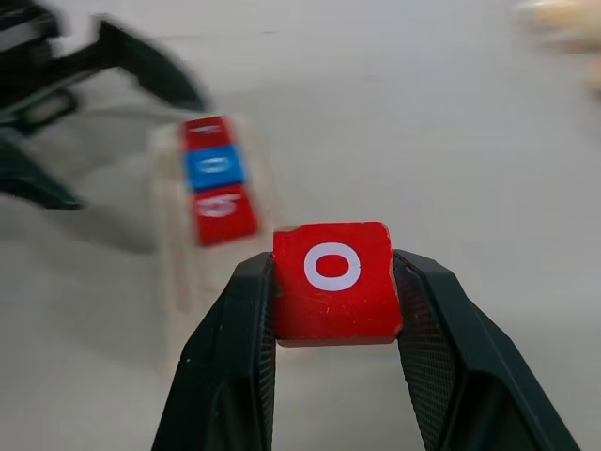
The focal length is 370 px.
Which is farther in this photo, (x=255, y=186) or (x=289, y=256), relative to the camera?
(x=255, y=186)

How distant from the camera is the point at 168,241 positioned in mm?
189

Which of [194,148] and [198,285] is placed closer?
[198,285]

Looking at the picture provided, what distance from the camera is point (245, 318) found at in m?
0.07

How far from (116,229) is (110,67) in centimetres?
9.0

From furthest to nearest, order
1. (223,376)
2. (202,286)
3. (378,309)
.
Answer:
(202,286)
(378,309)
(223,376)

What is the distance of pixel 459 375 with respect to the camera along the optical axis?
0.06 meters

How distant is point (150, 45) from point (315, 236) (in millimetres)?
162

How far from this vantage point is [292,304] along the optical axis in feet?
0.29

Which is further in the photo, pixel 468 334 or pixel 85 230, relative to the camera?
pixel 85 230

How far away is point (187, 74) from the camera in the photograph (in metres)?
0.19

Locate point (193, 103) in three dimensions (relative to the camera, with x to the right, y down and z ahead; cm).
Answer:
(-5.3, -6.3, 19.0)

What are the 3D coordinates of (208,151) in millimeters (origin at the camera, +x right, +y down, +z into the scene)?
(-53, -44, 221)

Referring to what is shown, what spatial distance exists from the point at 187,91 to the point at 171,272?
92mm

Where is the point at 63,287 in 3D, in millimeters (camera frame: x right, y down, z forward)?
(-110, 29, 173)

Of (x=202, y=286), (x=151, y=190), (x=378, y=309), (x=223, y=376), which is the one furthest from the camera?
(x=151, y=190)

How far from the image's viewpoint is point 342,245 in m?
0.10

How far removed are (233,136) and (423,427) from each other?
193mm

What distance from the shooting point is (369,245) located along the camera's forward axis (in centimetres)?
9.5

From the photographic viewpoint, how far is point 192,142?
0.741 feet

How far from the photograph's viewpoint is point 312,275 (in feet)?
0.30

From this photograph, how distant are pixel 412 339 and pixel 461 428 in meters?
0.02
